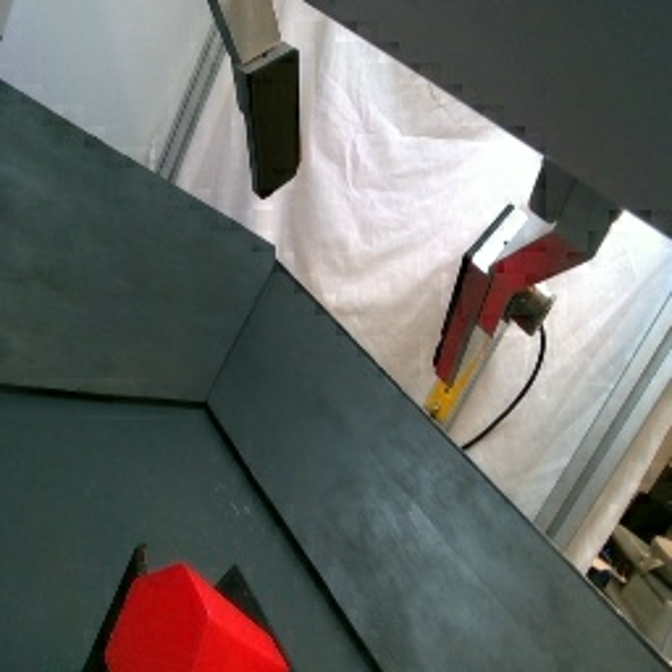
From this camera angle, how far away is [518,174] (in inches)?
23.44

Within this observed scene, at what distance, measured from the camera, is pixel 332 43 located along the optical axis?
78.6 centimetres

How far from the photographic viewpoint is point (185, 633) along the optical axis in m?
0.15

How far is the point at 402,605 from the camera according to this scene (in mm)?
398

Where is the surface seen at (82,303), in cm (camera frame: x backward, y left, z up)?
(-40.4, 24.3, 2.7)

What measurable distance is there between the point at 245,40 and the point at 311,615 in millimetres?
368

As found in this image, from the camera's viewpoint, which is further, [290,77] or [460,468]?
[460,468]

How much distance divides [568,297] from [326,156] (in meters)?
0.44

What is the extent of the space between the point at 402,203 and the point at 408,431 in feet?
1.02

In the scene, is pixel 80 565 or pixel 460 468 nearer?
pixel 80 565

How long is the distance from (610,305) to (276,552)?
460 millimetres

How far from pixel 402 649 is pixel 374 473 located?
13.8cm

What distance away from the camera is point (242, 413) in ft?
1.69

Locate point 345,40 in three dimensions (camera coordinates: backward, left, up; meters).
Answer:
(-0.776, -0.032, 0.425)

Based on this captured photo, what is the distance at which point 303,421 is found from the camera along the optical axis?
0.51 m

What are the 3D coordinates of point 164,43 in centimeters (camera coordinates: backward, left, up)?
(-88.3, 35.6, 48.1)

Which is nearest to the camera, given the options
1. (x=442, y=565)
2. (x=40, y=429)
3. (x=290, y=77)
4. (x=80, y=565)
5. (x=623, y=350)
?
(x=290, y=77)

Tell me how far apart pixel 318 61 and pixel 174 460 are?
25.14 inches

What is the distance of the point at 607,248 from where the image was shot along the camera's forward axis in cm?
52.2

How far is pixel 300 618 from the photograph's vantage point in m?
0.37

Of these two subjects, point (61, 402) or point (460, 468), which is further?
point (460, 468)

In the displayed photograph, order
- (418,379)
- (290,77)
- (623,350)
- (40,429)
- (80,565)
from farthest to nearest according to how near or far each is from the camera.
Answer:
(418,379) > (623,350) > (40,429) > (80,565) > (290,77)

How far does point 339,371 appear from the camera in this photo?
0.55 meters
